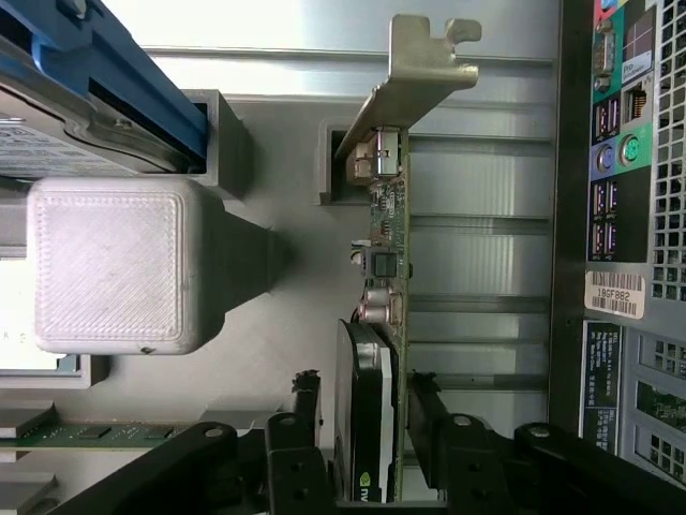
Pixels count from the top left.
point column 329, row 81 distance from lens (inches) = 8.3
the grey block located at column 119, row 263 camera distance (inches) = 2.5
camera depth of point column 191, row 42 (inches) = 8.2
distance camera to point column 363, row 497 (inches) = 5.2
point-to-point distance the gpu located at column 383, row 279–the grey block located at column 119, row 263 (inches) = 3.4
